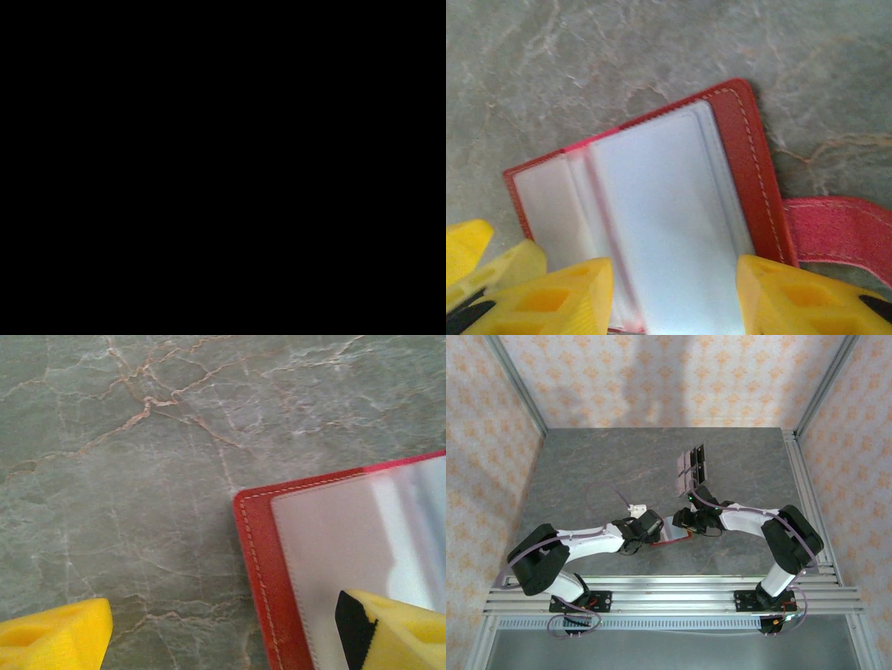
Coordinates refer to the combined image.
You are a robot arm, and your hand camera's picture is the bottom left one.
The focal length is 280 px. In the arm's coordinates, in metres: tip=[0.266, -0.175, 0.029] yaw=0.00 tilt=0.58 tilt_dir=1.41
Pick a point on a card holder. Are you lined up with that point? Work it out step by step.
Card holder: pixel (254, 565)
Where the gripper would land: (219, 593)
Gap right in the picture: about 0.014 m
Gap up in the picture: about 0.011 m
Picture right, in the arm's axes = (cos(yaw), sin(yaw)) = (cos(0.00), sin(0.00)) = (1.000, 0.000)
Picture up, in the arm's axes = (-sin(yaw), cos(yaw)) = (0.000, 1.000)
Move = gap right * picture right + gap up * picture up = 0.014 * (1.000, 0.000) + 0.011 * (0.000, 1.000) = (0.014, 0.011) m
New position = tip + move = (0.266, -0.175) + (0.014, 0.011) = (0.280, -0.164) m
Distance to move = sqrt(0.014^2 + 0.011^2) = 0.018 m
Lined up (within 0.02 m)? 0.018 < 0.02, so yes
